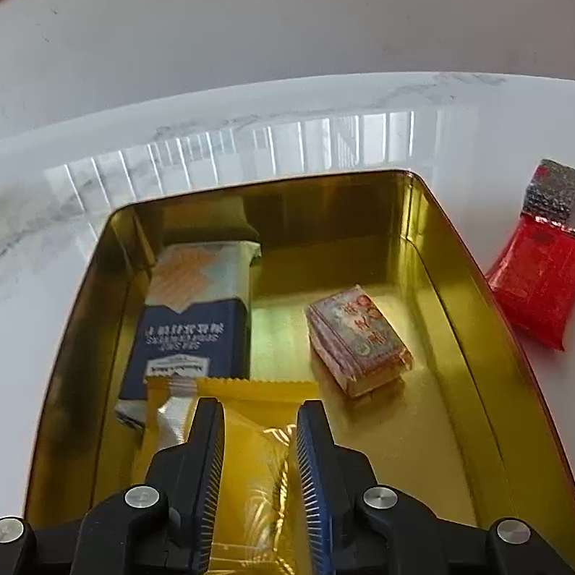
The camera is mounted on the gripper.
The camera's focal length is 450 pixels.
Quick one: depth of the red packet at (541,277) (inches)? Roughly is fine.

8 in

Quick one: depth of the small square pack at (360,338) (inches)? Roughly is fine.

7 in

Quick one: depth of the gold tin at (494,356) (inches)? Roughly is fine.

6 in

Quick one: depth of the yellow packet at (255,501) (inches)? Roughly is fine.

5 in

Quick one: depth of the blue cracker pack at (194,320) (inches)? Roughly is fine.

8 in

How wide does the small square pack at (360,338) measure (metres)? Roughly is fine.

0.03 m

